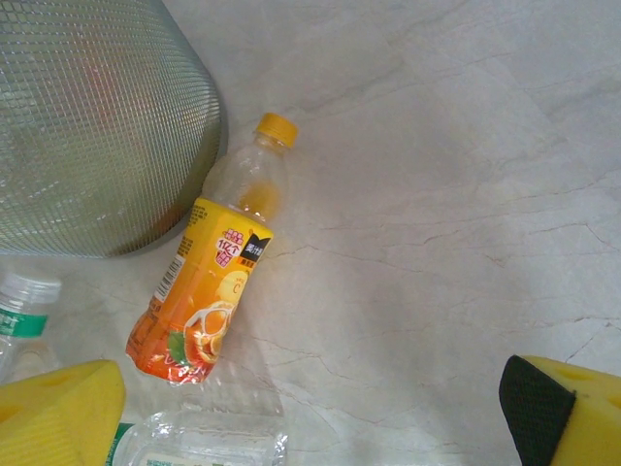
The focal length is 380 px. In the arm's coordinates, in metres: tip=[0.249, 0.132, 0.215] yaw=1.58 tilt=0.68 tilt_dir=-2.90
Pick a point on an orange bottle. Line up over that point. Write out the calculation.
Orange bottle: pixel (209, 291)
Where the gripper would land: (360, 333)
Offset right in the image: about -0.099 m
Offset up in the image: about 0.030 m
Image right, in the arm's axes = (cos(yaw), sin(yaw)) = (cos(1.58), sin(1.58)) = (-0.009, 1.000)
Image up, in the arm's axes = (-sin(yaw), cos(yaw)) = (-1.000, -0.009)
Move = offset right * image right + offset up * image up = -0.099 * (-0.009, 1.000) + 0.030 * (-1.000, -0.009) = (-0.029, -0.099) m
Goal = tip + move = (0.249, 0.132) + (-0.029, -0.099) = (0.220, 0.033) m
Distance to move = sqrt((-0.029)^2 + (-0.099)^2) = 0.103 m
Lined up before moving (within 0.02 m)? 0.103 >= 0.02, so no
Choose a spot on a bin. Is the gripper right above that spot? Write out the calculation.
Bin: pixel (97, 126)
Where the gripper would land: (360, 333)
Offset right in the image: about -0.122 m
Offset up in the image: about 0.109 m
Image right, in the arm's axes = (cos(yaw), sin(yaw)) = (cos(1.58), sin(1.58)) = (-0.009, 1.000)
Image up, in the arm's axes = (-sin(yaw), cos(yaw)) = (-1.000, -0.009)
Move = offset right * image right + offset up * image up = -0.122 * (-0.009, 1.000) + 0.109 * (-1.000, -0.009) = (-0.108, -0.123) m
Goal = tip + move = (0.249, 0.132) + (-0.108, -0.123) = (0.141, 0.009) m
Distance to move = sqrt((-0.108)^2 + (-0.123)^2) = 0.164 m
Lined up (within 0.02 m)? 0.164 >= 0.02, so no
